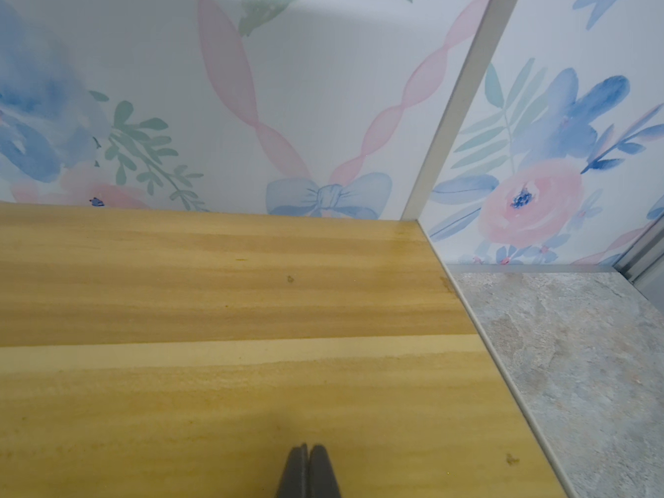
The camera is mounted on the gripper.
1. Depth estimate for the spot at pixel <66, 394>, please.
102 millimeters
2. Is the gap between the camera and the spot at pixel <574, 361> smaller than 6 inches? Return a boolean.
false
